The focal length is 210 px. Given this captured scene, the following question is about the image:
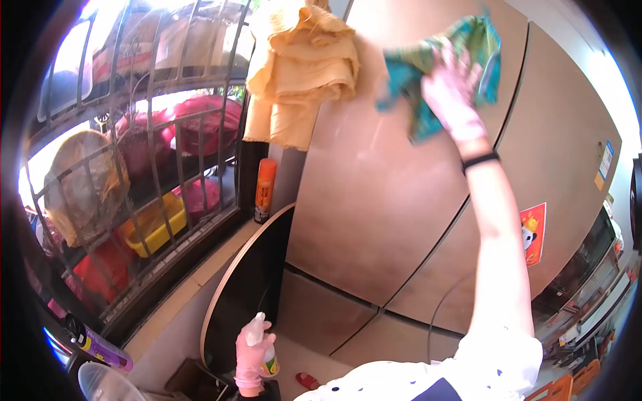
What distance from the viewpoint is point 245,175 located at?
686mm

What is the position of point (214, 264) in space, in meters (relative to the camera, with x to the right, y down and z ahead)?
(-0.405, 0.209, 0.599)

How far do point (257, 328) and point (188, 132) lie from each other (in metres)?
0.671

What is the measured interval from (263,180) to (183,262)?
0.428m

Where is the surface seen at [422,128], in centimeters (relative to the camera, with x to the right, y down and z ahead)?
(17.1, -14.4, 34.9)

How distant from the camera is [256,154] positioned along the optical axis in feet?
2.260

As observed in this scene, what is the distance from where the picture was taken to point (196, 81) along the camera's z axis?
401mm

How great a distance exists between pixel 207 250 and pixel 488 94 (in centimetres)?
90.7

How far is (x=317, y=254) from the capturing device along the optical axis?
24.68 inches

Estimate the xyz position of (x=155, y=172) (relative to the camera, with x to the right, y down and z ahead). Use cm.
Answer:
(-50.0, -8.8, 41.4)

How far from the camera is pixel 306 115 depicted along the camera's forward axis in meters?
0.366

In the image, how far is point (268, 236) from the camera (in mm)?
769

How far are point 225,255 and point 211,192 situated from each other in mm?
338

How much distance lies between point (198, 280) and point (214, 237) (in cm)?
20.1

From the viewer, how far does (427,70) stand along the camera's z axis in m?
0.286

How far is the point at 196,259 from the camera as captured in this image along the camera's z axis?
1.955 feet

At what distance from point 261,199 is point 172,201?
391mm

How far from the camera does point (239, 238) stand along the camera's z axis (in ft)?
2.380
